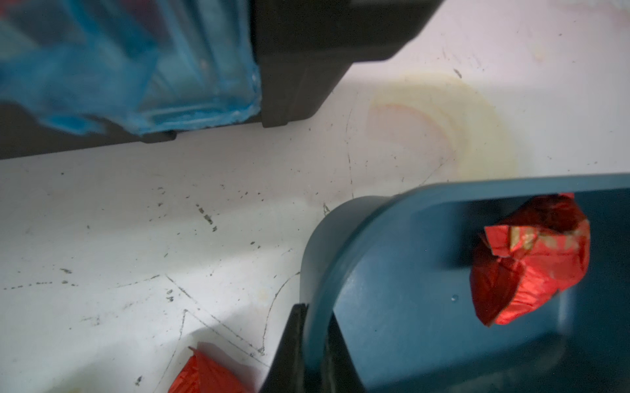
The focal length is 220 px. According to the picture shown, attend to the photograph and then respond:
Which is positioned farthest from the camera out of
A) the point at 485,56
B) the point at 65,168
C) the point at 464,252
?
the point at 485,56

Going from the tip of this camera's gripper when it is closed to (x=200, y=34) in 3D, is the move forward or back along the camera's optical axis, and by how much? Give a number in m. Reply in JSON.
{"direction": "back", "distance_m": 0.055}

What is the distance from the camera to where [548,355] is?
176mm

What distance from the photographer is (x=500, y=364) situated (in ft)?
0.557

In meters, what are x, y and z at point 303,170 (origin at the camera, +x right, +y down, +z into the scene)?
(-0.005, -0.014, 0.155)

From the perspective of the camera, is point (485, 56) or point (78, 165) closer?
point (78, 165)

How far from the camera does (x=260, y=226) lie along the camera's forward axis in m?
0.148

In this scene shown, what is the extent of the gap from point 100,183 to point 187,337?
10.2cm

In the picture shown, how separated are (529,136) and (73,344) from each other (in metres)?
0.360

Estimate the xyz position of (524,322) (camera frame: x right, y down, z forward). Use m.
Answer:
(0.170, 0.097, 0.174)

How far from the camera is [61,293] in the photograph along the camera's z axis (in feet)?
0.413

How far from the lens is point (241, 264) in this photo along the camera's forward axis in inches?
5.70

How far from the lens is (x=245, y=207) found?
0.482ft

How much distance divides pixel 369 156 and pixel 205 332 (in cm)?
15.7

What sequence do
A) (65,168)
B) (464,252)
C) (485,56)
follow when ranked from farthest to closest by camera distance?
(485,56) > (464,252) > (65,168)

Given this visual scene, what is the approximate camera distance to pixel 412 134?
0.568 ft

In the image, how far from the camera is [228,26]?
0.133ft

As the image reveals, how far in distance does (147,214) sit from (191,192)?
28mm

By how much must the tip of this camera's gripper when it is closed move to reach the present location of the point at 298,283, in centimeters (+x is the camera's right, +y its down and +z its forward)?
(-0.8, 0.9, 5.5)

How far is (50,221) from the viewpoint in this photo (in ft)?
0.414

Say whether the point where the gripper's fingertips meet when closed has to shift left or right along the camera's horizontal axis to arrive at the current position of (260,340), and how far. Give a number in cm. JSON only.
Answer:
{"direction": "left", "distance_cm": 3.3}

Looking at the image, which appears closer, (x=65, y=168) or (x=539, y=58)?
(x=65, y=168)

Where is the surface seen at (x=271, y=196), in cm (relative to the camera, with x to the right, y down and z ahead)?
(-2.7, 0.3, 15.0)

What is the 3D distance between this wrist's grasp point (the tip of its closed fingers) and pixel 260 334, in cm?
7.1

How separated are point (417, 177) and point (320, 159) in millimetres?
79

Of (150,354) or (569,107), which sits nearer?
(150,354)

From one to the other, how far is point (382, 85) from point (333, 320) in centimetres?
15.7
